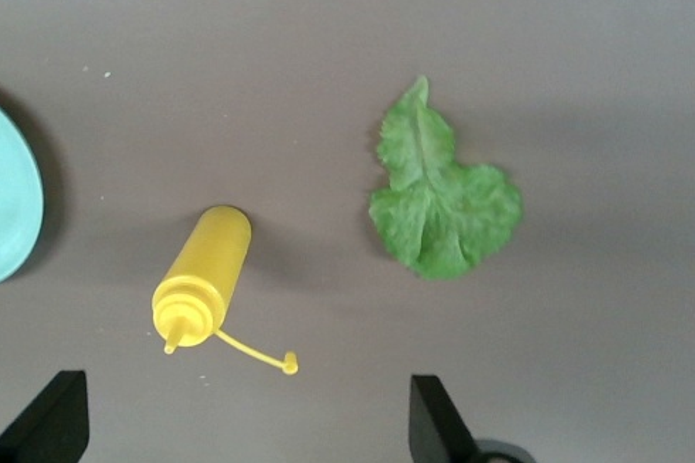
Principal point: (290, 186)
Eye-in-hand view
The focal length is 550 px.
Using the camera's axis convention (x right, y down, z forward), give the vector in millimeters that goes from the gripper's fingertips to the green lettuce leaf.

139, -38, 289

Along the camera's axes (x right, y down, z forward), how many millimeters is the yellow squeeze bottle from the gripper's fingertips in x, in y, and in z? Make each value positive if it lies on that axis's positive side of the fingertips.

-50, 11, 174

